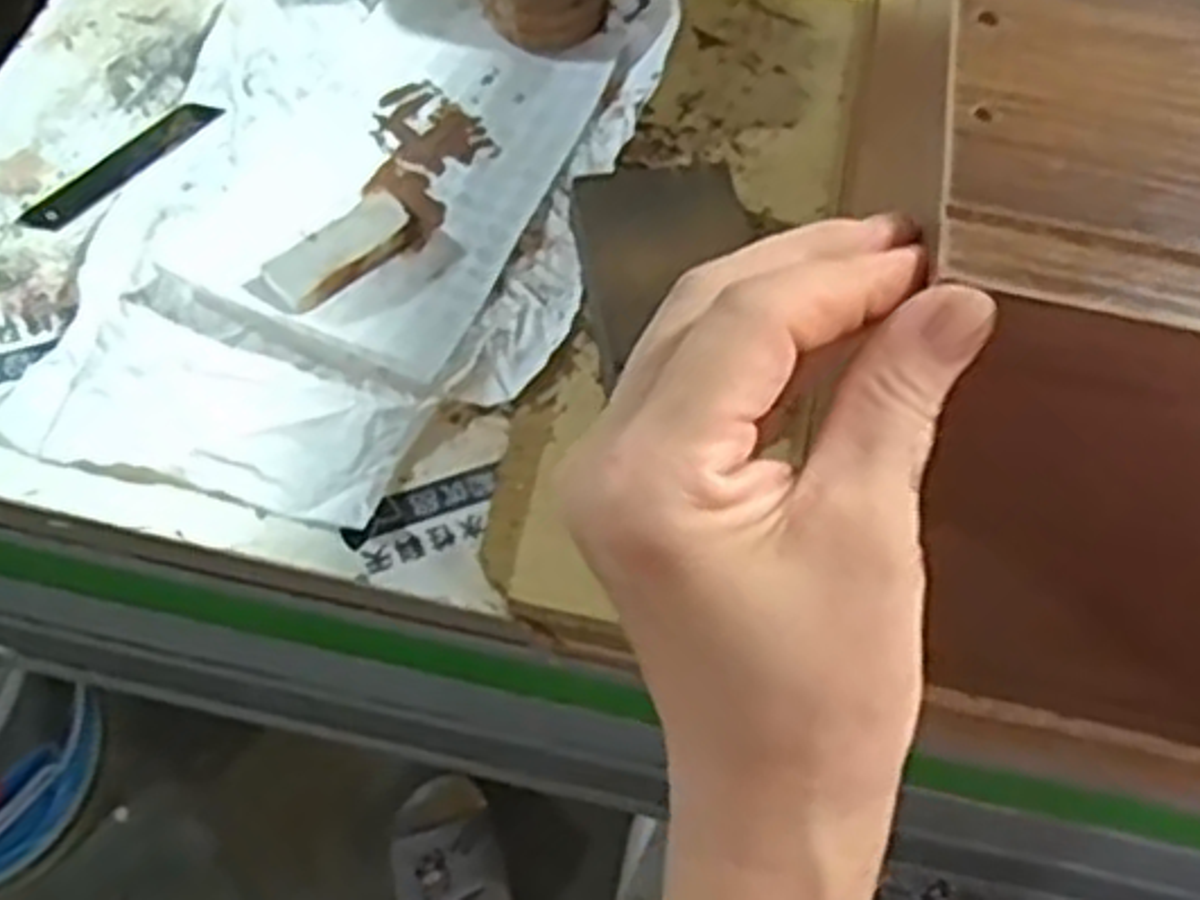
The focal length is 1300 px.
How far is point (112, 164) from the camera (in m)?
0.590
